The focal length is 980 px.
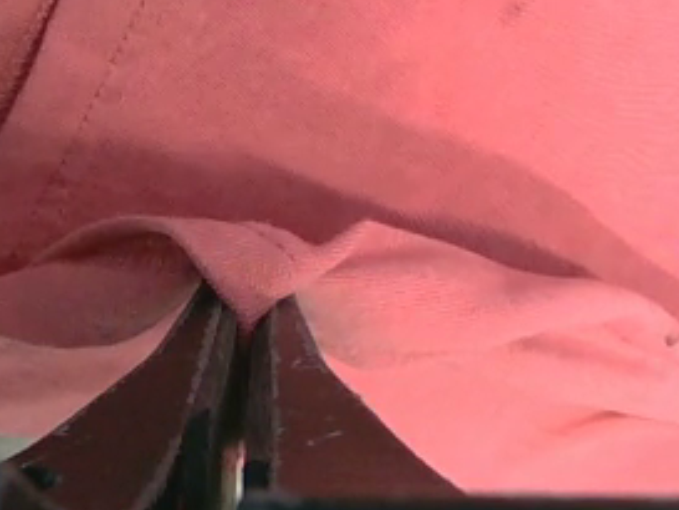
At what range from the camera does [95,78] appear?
0.537 feet

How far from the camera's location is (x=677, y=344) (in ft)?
0.97

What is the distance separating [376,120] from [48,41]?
80 millimetres

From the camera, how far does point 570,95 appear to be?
0.25 m

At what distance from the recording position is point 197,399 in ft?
0.32

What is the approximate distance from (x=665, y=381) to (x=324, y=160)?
15.6 centimetres

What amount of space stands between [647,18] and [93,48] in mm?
156

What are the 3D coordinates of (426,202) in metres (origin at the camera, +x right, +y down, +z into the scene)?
(0.021, -0.013, 0.236)

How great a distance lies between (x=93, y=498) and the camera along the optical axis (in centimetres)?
7.2

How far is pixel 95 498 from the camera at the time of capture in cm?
7.2

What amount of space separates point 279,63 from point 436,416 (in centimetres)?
12.8

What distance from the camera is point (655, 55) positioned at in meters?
0.26

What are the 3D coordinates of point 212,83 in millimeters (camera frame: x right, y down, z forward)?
(-24, -32, 180)

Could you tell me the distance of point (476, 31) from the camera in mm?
217

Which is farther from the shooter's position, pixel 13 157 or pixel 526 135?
pixel 526 135

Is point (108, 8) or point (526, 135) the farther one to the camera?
point (526, 135)

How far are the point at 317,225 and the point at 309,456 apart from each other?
134 mm

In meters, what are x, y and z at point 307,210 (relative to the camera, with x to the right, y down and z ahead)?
(-0.007, -0.010, 0.213)

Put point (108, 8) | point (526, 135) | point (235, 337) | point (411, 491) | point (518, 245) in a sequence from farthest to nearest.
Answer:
1. point (518, 245)
2. point (526, 135)
3. point (108, 8)
4. point (235, 337)
5. point (411, 491)

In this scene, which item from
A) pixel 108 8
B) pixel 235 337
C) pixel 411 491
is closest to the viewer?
pixel 411 491

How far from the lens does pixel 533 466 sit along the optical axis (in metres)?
0.32

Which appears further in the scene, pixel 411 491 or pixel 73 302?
pixel 73 302

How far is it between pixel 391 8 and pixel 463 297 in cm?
6.7
